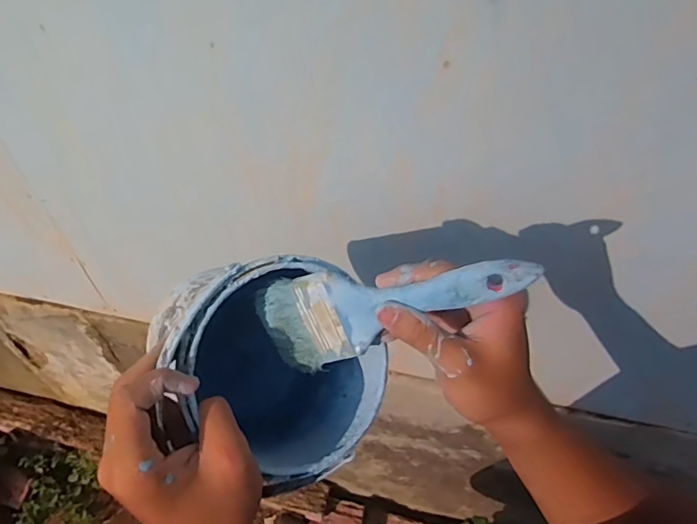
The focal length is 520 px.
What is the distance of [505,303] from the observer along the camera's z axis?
0.34 meters

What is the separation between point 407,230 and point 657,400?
0.51 metres

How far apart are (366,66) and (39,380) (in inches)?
52.22

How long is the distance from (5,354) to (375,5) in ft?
4.29

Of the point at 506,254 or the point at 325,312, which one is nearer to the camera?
the point at 325,312

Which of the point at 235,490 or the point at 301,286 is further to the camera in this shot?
the point at 301,286

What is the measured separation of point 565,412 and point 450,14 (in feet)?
2.27

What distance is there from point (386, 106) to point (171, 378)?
1.213 feet

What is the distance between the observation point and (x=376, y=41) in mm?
492

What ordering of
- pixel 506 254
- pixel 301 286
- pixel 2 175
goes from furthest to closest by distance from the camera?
pixel 2 175, pixel 506 254, pixel 301 286

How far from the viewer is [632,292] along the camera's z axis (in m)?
0.66

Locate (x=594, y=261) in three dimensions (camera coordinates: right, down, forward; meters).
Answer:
(0.292, 0.001, 0.631)

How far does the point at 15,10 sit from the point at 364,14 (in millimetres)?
376

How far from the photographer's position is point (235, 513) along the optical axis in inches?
11.72

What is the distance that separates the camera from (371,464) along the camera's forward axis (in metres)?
1.25

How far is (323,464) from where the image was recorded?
0.36 meters

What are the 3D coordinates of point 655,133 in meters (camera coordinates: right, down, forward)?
(0.283, -0.118, 0.498)

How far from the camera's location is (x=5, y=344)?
47.89 inches

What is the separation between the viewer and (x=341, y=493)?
1.44m

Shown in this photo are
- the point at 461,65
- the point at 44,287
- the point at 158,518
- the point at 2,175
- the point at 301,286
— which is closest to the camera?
the point at 158,518

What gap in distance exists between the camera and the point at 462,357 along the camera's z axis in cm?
32.8

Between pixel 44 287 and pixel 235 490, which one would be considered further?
pixel 44 287

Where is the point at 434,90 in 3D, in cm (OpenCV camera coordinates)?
(8.3, -16.6, 51.3)
